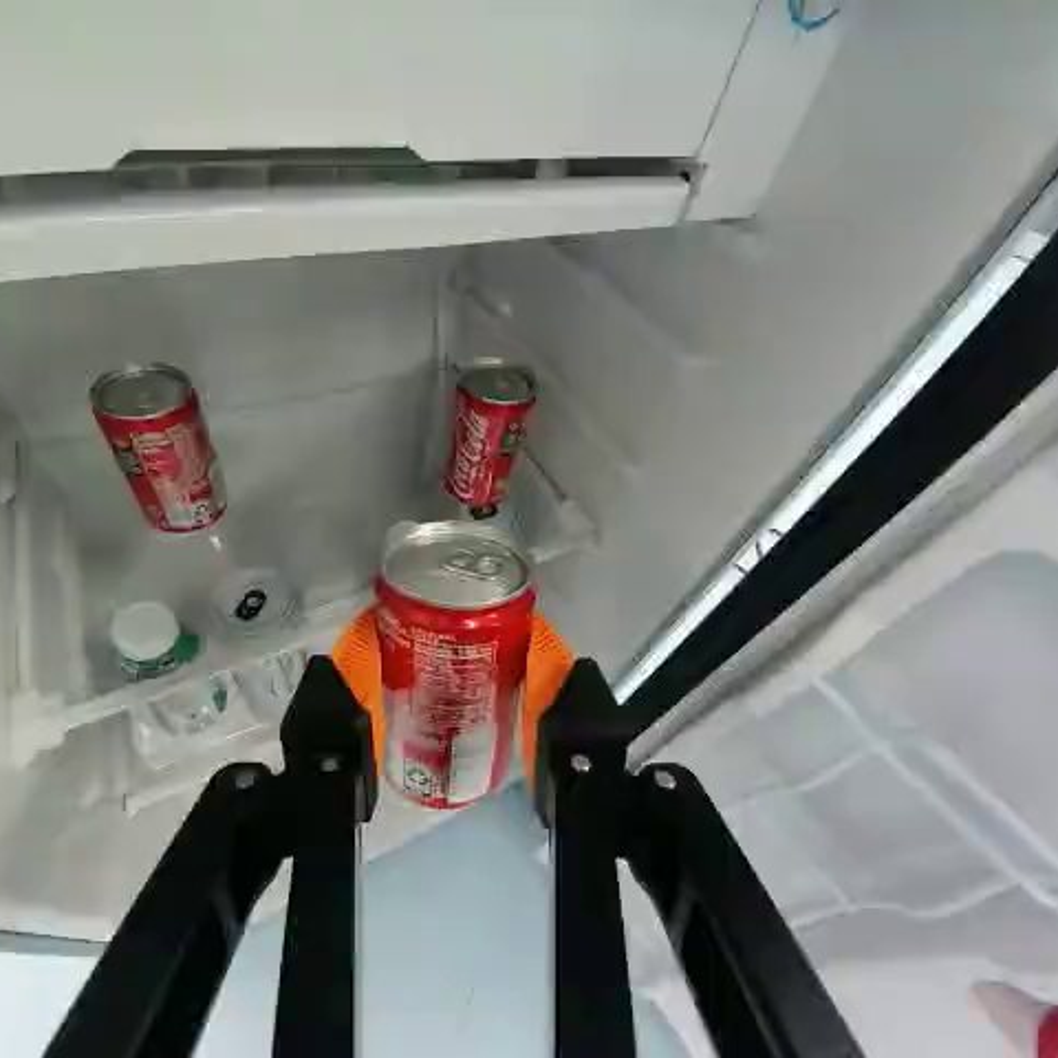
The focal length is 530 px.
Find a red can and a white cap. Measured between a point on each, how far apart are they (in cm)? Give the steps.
Red can: at (494, 397), depth ~ 35.8 cm
White cap: at (142, 627), depth ~ 35.7 cm
Difference in the image plane ~ 28.5 cm
Depth difference = 35.8 - 35.7 = 0.1 cm
Distance = sqrt(difference in the image plane**2 + depth difference**2) = sqrt(28.5**2 + 0.1**2) = 28.5 cm
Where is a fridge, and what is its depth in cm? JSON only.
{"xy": [750, 221], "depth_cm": 24.5}
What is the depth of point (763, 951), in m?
0.089
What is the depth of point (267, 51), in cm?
12.6
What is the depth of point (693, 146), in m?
0.203
